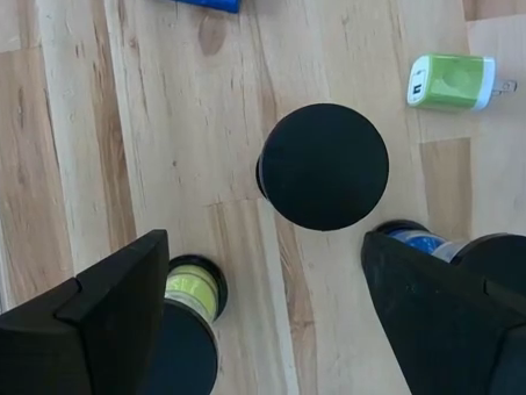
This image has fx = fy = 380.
Quick check: width of the green charger located at (x=449, y=81)? Answer: 2.8 centimetres
The green charger located at (x=449, y=81) is how far from the black disc located at (x=323, y=166)? Answer: 11.9 centimetres
